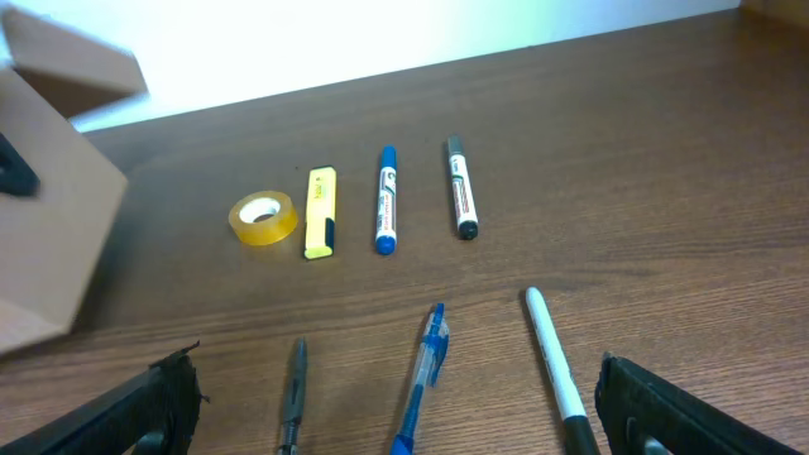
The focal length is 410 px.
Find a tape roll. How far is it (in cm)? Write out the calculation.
Pixel: (259, 231)
Edge pixels: (235, 232), (291, 204)
Size in the image = √((291 − 235)² + (232 − 204)²) = 63 px
Real size ≈ 5.2 cm
Depth = focal length × real size ÷ size in the image = 410 × 5.2 ÷ 63 = 33.8 cm
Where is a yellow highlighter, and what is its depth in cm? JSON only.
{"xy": [321, 197], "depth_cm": 36.8}
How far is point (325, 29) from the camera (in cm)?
54.4
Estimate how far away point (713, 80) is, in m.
0.45
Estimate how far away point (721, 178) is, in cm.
33.3
